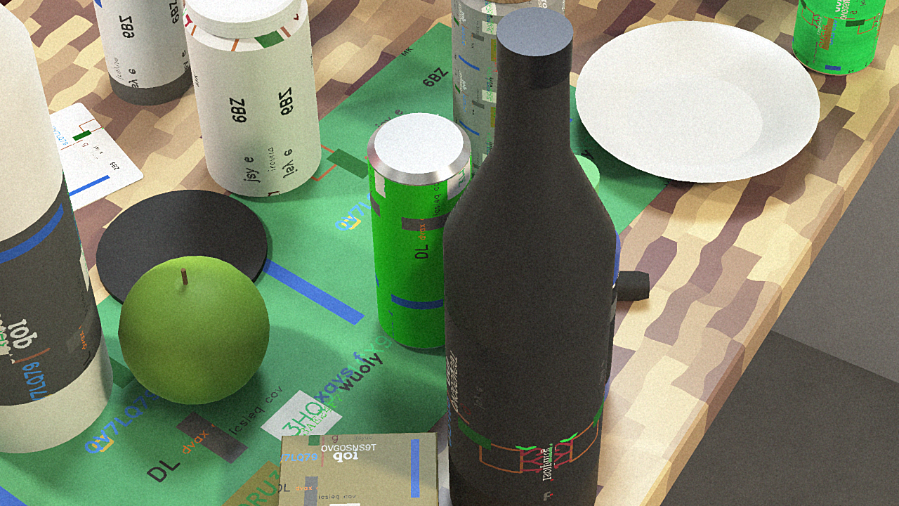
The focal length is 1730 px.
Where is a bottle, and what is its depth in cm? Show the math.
Position in the image: (527, 292)
Opposite edges: (443, 256), (614, 256)
Apparent size = 614 − 443 = 171 px
True size ≈ 7.4 cm
Depth = focal length × true size ÷ apparent size = 1730 × 7.4 ÷ 171 = 74.9 cm
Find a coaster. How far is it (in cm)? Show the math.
Position in the image: (178, 236)
Opposite edges: (96, 256), (263, 228)
Apparent size = √((263 − 96)² + (256 − 228)²) = 169 px
True size ≈ 9.8 cm
Depth = focal length × true size ÷ apparent size = 1730 × 9.8 ÷ 169 = 100.3 cm
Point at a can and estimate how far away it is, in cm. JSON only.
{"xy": [414, 220], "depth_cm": 87.7}
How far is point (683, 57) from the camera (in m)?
1.108
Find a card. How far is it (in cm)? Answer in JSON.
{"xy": [90, 157], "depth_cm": 106.6}
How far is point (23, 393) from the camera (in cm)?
87.6
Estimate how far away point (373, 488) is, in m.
0.856
